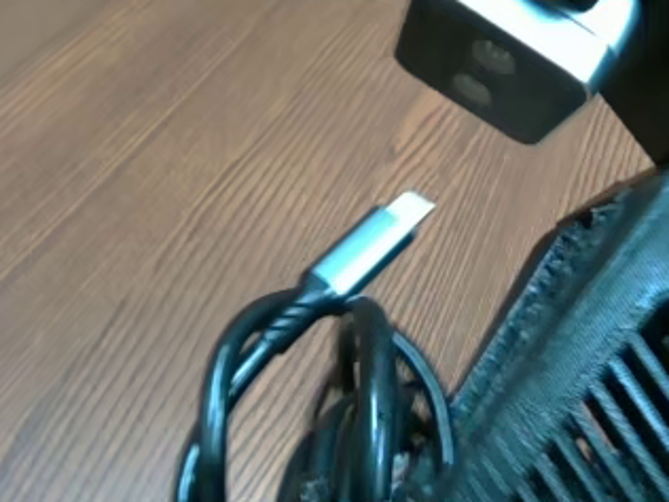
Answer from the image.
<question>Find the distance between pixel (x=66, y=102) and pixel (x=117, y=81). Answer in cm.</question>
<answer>5.3 centimetres</answer>
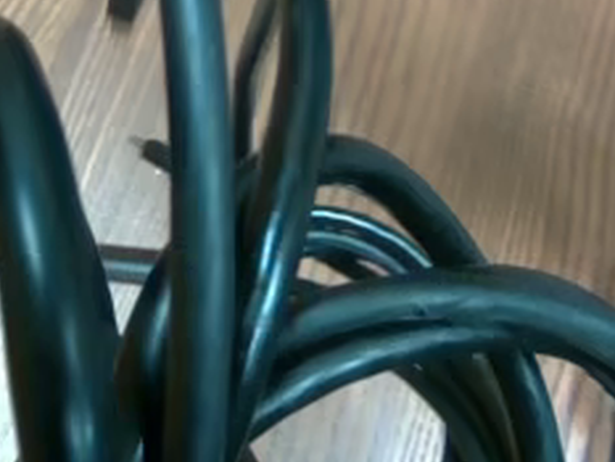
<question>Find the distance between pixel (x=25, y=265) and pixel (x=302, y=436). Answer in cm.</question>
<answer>32.1 centimetres</answer>
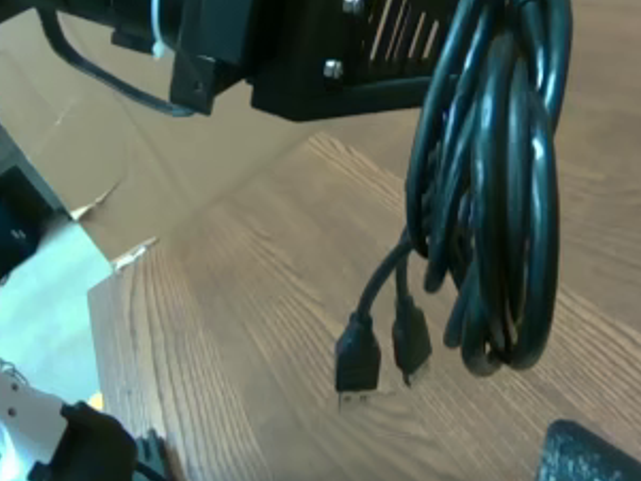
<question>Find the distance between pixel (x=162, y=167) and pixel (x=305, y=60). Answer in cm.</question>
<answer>84.4 centimetres</answer>
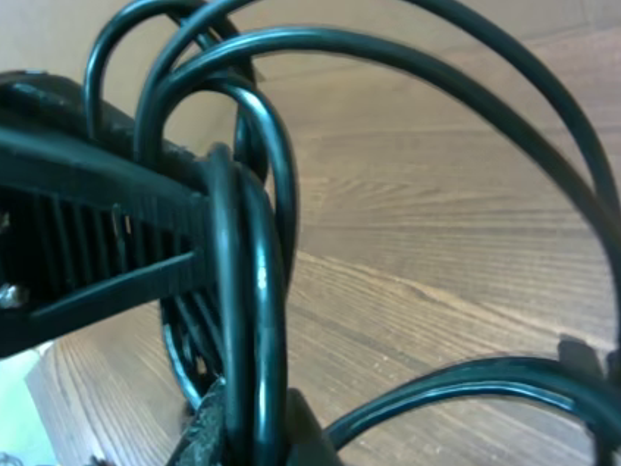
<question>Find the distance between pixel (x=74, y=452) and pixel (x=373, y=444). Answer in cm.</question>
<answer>47.4 centimetres</answer>
